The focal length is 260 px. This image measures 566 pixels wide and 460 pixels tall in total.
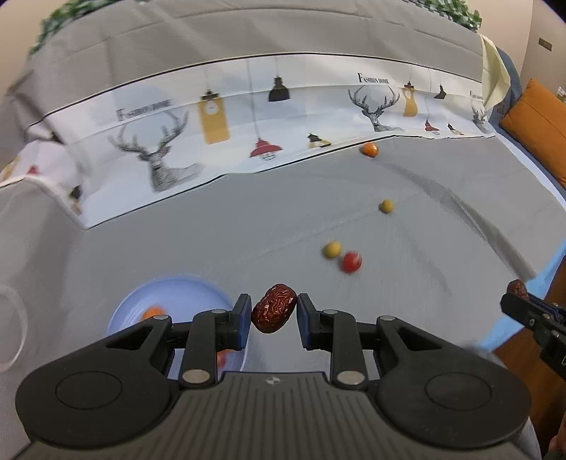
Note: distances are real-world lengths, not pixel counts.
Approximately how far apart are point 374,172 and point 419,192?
4.44 inches

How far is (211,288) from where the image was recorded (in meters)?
0.35

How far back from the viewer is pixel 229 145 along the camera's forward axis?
58.9 cm

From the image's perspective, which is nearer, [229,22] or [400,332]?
[400,332]

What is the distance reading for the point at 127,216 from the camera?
0.47m

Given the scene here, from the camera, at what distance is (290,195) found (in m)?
0.51

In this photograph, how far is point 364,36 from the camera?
1.744 ft

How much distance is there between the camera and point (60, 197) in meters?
0.37

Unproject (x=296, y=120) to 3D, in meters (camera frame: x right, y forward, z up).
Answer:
(0.054, 0.629, 0.296)

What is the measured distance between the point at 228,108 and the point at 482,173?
2.401 ft

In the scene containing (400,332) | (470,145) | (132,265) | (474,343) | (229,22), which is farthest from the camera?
(470,145)

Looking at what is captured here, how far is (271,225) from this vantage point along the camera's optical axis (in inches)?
18.02

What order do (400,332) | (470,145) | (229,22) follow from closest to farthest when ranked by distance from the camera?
(400,332) → (229,22) → (470,145)

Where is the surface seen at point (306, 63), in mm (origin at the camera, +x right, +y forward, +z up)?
(76, 542, 424)

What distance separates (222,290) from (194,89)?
1.448 feet

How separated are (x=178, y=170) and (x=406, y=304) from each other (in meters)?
0.52

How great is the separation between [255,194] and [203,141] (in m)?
0.20

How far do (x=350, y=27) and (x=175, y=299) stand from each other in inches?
29.11

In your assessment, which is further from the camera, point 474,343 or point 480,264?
point 480,264

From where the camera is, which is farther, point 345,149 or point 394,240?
point 345,149

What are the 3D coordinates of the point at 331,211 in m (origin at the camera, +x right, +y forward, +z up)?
(0.103, 0.482, 0.046)

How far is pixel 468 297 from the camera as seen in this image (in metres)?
0.35

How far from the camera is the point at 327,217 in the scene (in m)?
0.47
